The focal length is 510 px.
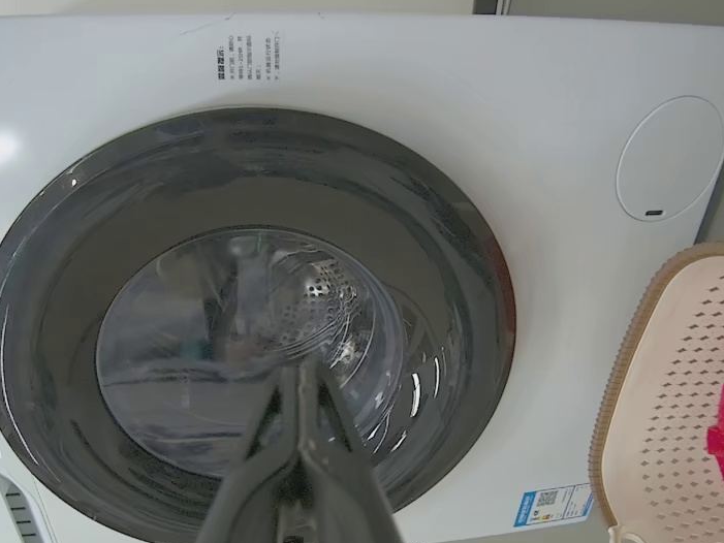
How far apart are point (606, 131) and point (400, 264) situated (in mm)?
208

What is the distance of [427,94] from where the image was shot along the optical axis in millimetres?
405

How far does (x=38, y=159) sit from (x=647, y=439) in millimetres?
596

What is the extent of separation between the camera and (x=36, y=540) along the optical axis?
53.4cm

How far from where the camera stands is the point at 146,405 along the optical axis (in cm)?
48.6

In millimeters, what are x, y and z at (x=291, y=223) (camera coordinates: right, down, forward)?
(-55, -37, 399)

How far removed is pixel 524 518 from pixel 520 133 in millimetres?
511

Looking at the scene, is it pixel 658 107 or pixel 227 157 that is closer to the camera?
pixel 227 157

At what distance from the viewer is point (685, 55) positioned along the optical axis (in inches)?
17.65

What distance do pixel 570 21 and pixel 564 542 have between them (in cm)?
75.3

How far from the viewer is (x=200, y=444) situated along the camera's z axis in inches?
20.88

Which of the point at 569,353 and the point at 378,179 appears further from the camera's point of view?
the point at 569,353

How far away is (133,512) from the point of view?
0.48 metres

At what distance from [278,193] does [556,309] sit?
1.029 feet

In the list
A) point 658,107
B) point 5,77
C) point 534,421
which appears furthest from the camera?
point 534,421

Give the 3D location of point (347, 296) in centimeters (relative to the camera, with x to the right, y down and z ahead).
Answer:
(-1.4, 2.6, 49.3)

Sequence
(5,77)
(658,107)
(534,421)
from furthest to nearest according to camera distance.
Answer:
(534,421)
(658,107)
(5,77)

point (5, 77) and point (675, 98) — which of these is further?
point (675, 98)

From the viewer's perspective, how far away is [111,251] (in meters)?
0.37

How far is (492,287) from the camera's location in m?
0.46

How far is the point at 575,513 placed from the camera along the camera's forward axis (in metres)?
0.70

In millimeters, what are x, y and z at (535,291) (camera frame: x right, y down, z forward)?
(167, 21, 517)

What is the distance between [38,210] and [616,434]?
54.3cm
